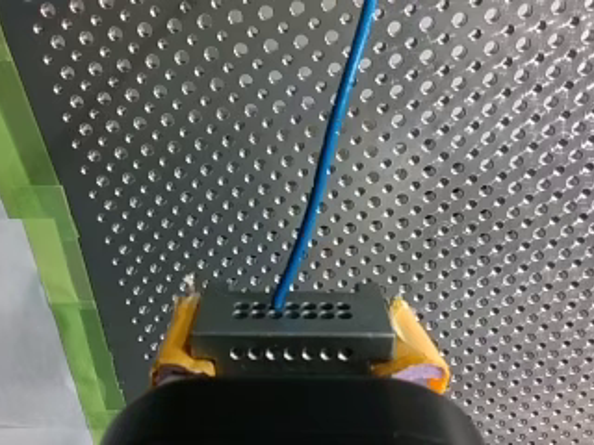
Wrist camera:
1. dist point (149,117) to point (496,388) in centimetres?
My estimate is 37.5 cm.
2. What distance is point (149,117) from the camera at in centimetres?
About 39.4 cm from the camera.
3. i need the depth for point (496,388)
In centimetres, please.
Close to 50.2 cm.
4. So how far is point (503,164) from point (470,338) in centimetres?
15.8 cm
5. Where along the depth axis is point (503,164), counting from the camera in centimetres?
I'd say 40.3 cm.
